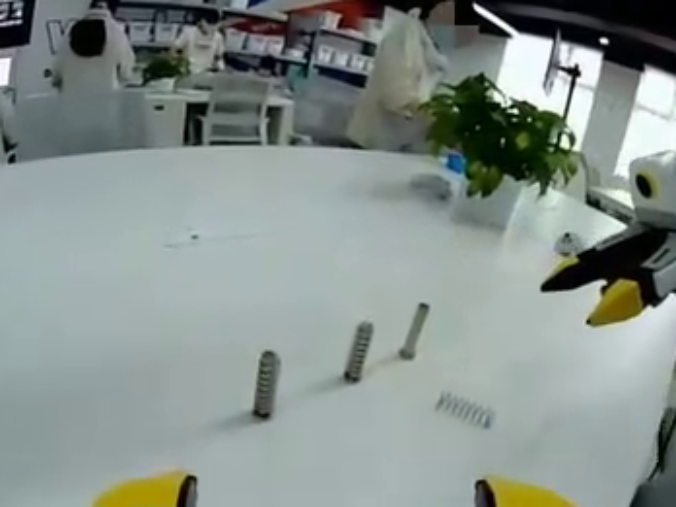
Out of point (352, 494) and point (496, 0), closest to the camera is point (352, 494).
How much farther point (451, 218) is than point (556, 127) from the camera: 15 centimeters.
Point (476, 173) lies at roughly 84 centimeters from the camera.
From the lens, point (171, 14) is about 441 centimeters away.
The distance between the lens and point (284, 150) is 123 centimeters.
